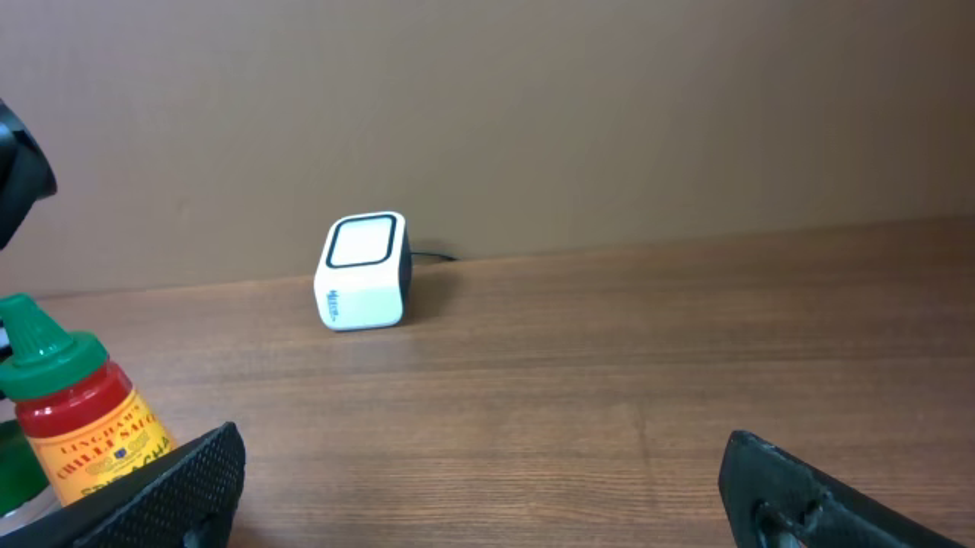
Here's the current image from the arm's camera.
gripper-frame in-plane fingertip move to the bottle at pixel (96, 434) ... Left 18.5 centimeters and down 9.7 centimeters
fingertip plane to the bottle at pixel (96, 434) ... 10.7 centimeters
